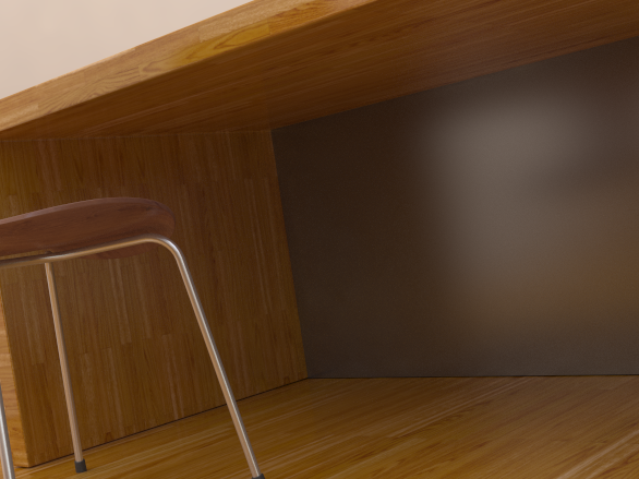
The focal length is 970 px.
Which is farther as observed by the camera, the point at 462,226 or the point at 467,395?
the point at 462,226

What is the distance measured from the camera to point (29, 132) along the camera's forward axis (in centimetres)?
160

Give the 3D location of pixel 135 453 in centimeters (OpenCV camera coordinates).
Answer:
(-31, 36, 161)

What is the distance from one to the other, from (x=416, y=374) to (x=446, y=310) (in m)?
0.16

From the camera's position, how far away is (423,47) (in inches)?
54.7

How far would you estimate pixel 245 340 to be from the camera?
6.61 feet

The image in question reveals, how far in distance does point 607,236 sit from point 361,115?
1.86ft

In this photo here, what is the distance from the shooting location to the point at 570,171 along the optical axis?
5.59ft

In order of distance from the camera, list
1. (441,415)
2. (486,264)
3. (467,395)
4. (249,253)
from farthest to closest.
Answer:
(249,253), (486,264), (467,395), (441,415)

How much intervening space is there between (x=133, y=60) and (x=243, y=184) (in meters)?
0.77

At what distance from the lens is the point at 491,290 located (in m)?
1.83

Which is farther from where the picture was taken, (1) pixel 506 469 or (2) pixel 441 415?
(2) pixel 441 415

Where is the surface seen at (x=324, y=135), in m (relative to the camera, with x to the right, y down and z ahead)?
(0.01, -0.22, 2.05)

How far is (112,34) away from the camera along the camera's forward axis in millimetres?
2575

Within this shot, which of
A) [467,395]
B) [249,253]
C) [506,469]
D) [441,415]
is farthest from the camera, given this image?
[249,253]

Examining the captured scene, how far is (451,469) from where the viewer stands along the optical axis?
4.02 ft

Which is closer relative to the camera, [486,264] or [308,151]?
[486,264]

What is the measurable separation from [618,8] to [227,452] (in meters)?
0.86

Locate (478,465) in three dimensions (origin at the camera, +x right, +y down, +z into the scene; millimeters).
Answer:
(202, 288, 1231)

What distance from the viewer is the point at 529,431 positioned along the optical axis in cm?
137

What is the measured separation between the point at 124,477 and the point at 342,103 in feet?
2.72

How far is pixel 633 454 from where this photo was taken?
1183 mm

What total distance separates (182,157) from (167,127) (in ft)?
0.43
